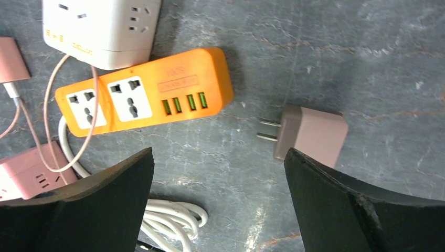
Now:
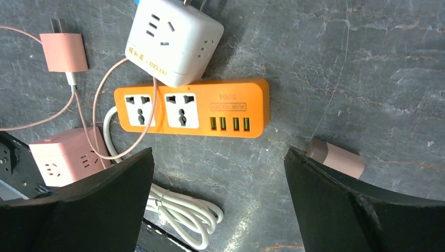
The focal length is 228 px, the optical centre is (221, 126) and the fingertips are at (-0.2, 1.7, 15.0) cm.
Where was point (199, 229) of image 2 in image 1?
[179, 235]
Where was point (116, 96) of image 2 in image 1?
[58, 98]
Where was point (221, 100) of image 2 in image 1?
[169, 77]
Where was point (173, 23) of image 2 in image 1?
out of view
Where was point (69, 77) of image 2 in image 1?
[8, 89]
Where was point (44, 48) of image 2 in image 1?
out of view
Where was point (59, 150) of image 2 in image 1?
[5, 172]
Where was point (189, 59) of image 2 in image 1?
[116, 30]
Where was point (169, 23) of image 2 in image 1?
out of view
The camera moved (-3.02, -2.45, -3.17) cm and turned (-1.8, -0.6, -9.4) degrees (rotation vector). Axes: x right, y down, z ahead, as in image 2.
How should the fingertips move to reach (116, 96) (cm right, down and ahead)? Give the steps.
In image 1: (58, 98)
Lens distortion: small
Corrected for the turn = (58, 98) rotated by (1.8, 0.6, 9.4) degrees = (68, 65)
Disparity in x = 68 − 116 = -48 px
Pixels from centre = 68 − 221 = -153 px
Depth = (focal length × move right − pixels from centre × move ahead) / disparity = (228 × (-3.02) − (-153) × (-3.17)) / (-48) = (-688.56 − 485.01) / (-48) = -1173.57 / (-48) = 24.4 cm
Right of the camera ≈ -11.4 cm
Down from the camera ≈ -3.2 cm
From the fingertips = (right, down, depth) − fingertips = (-11.4, -3.2, 24.4) − (-0.2, 1.7, 15.0) = (-11.2, -4.9, 9.4) cm
Between the fingers? no
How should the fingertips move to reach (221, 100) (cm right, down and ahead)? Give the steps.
In image 1: (169, 77)
Lens distortion: small
Corrected for the turn = (169, 77) rotated by (1.8, 0.6, 9.4) degrees = (180, 62)
Disparity in x = 180 − 221 = -41 px
Pixels from centre = 180 − 221 = -41 px
Depth = (focal length × move right − pixels from centre × move ahead) / disparity = (228 × (-3.02) − (-41) × (-3.17)) / (-41) = (-688.56 − 129.97) / (-41) = -818.53 / (-41) = 20.0 cm
Right of the camera = (x − centre x) × depth / focal length = (221 − 221) × 20.0 / 228 = 0.0 cm
Down from the camera = (y − centre y) × depth / focal length = (100 − 126) × 20.0 / 228 = -2.3 cm
From the fingertips = (right, down, depth) − fingertips = (0.0, -2.3, 20.0) − (-0.2, 1.7, 15.0) = (0.2, -4.0, 5.0) cm
Between the fingers? no
